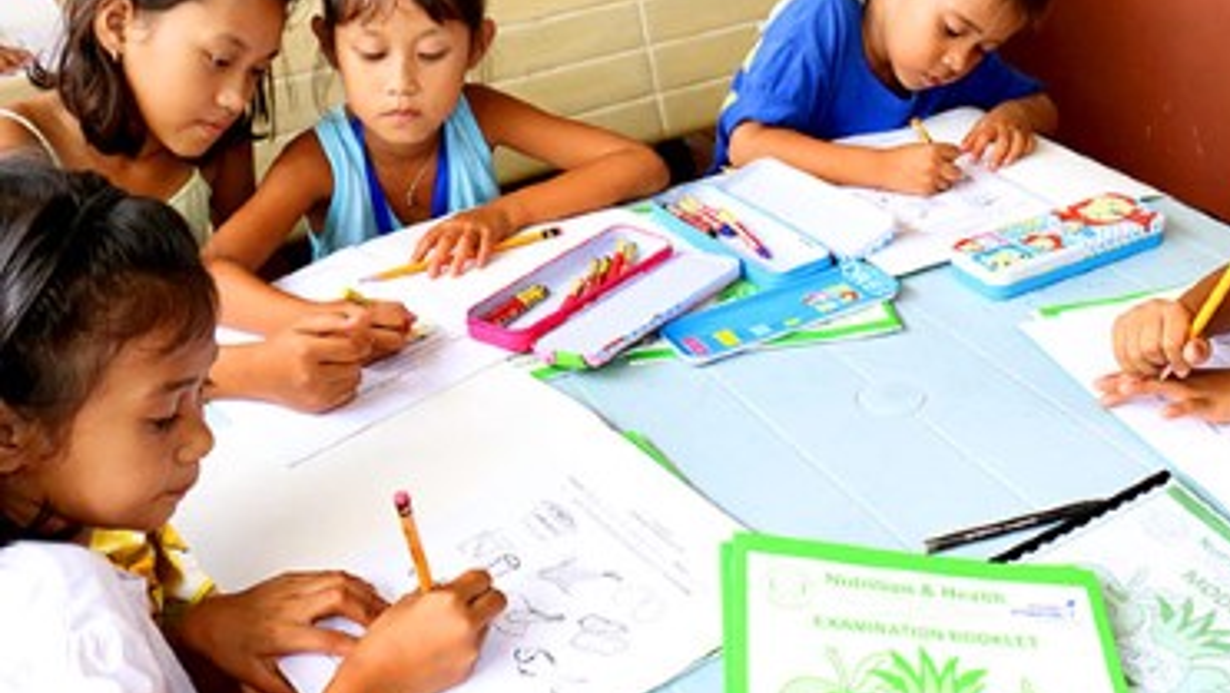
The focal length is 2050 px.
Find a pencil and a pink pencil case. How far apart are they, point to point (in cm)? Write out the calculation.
Pencil: at (502, 247), depth ≈ 170.1 cm
Pink pencil case: at (565, 286), depth ≈ 162.6 cm
Difference in the image plane ≈ 6.9 cm
Depth difference = 170.1 − 162.6 = 7.5 cm
Straight-line distance = √(difference in the image plane² + depth difference²) = √(6.9² + 7.5²) = 10.2 cm
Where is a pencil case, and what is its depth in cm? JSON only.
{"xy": [777, 310], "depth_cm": 158.7}
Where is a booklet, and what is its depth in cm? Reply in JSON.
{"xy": [1225, 658], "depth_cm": 122.0}
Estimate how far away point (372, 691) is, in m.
1.20
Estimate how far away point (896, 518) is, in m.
1.34
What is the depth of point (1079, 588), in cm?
125.1
